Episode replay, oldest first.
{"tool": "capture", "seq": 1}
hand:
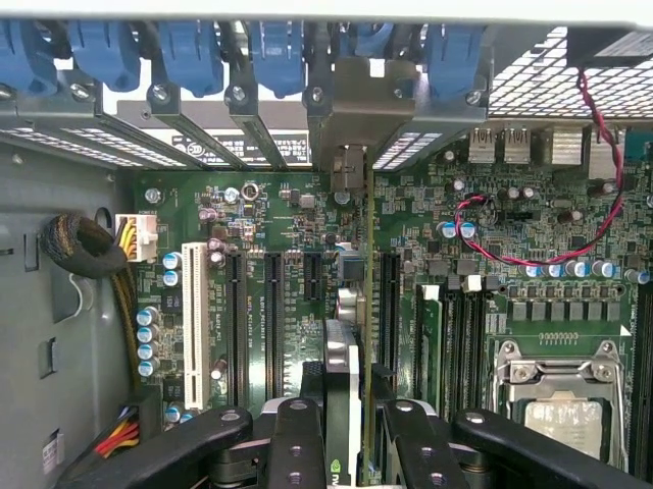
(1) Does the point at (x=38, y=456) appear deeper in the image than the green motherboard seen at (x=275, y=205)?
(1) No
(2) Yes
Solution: 1
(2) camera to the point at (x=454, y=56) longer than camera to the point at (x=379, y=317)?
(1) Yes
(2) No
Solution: 2
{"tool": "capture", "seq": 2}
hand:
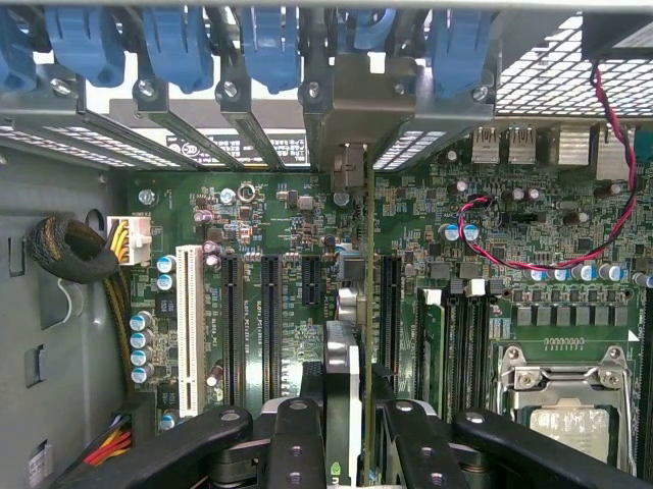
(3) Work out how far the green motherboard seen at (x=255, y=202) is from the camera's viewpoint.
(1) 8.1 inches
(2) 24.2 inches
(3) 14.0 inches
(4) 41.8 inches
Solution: 1
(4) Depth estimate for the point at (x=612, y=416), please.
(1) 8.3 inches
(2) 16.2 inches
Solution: 1
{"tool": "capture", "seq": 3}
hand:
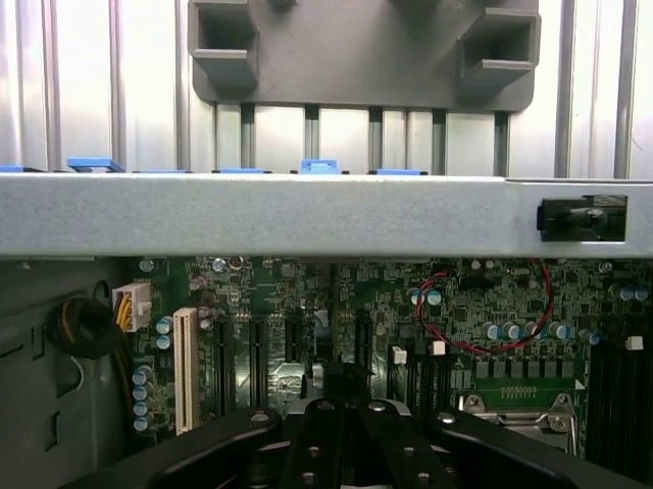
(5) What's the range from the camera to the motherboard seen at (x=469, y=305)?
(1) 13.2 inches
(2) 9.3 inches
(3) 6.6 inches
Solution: 2
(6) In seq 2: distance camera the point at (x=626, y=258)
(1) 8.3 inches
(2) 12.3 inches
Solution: 1
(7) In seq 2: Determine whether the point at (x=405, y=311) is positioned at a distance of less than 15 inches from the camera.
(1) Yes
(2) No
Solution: 1
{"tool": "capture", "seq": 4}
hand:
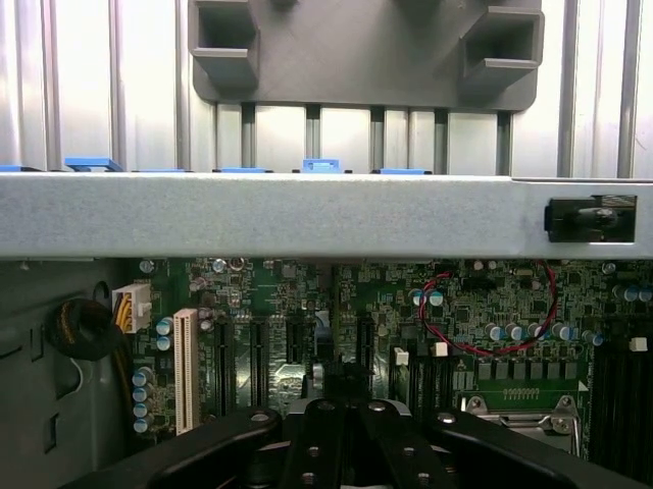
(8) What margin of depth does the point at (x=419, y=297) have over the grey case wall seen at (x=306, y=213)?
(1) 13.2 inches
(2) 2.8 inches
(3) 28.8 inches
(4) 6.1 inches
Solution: 4
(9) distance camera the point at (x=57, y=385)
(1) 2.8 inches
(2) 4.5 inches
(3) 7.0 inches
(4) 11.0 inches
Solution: 3
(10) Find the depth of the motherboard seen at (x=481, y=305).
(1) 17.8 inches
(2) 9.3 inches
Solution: 2
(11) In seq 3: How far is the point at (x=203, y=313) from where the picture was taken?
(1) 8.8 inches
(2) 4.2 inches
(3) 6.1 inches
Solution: 1
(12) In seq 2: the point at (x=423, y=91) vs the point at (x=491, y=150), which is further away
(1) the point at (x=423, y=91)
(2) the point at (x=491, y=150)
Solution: 2
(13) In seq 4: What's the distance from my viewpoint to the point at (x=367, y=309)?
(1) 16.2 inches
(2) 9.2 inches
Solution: 2
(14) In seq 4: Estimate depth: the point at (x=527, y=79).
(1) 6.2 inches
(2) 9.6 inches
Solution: 2
